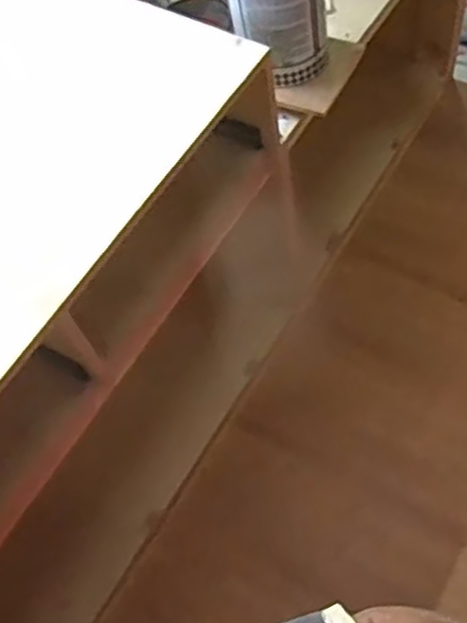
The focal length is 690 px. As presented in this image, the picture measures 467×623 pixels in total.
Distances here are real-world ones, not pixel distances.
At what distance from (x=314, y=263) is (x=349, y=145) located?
336 mm

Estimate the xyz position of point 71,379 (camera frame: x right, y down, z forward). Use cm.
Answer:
(-23.8, 10.3, 104.3)

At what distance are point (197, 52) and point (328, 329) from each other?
79.0cm

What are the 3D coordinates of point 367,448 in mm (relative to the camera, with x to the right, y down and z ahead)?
(304, 312, 1524)

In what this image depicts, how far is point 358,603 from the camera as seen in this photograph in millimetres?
1380

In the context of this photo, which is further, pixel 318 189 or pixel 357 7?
pixel 318 189

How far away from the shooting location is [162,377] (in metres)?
1.563

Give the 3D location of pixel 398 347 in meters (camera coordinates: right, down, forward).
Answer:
(0.409, 0.092, 1.668)

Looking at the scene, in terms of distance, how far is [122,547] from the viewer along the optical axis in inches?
58.18

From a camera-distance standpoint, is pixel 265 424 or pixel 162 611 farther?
pixel 265 424

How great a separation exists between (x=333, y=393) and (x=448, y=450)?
293 millimetres

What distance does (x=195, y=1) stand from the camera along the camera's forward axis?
1.473 metres

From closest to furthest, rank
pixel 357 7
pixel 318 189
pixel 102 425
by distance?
pixel 357 7 → pixel 102 425 → pixel 318 189

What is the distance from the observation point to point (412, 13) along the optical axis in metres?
1.855

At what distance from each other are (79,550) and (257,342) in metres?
0.597

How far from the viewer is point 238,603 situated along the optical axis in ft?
4.648

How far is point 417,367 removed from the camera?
64.68 inches

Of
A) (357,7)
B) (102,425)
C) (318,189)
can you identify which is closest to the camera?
(357,7)

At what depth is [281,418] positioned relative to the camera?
1574 mm

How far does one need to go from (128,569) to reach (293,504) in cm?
38.0

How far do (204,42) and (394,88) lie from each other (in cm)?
94.8

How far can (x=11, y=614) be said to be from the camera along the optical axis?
1.354m

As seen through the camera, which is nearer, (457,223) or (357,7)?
(357,7)
